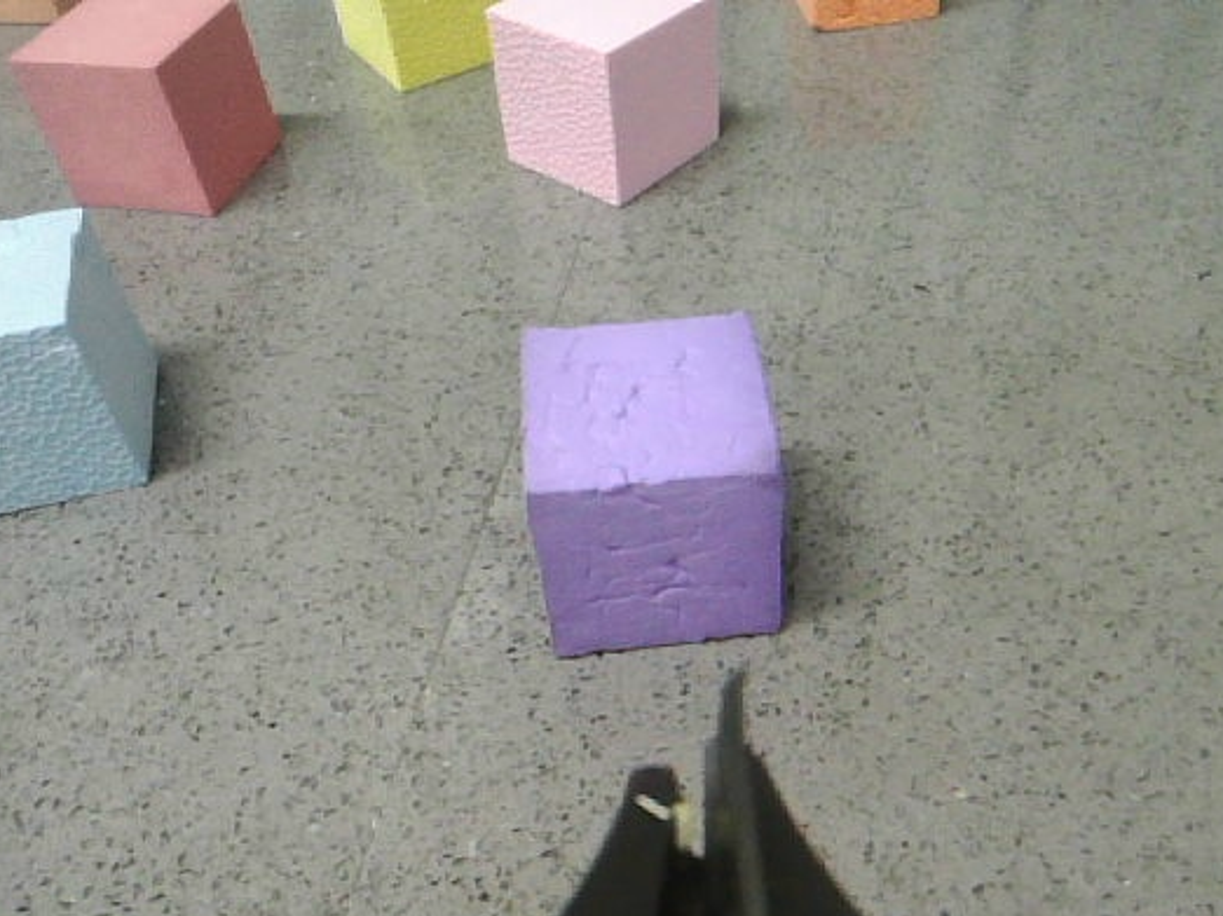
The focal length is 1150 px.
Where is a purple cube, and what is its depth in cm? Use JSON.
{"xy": [652, 446], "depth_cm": 26.1}
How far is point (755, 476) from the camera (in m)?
0.256
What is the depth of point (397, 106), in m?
0.504
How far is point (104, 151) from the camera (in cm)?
43.7
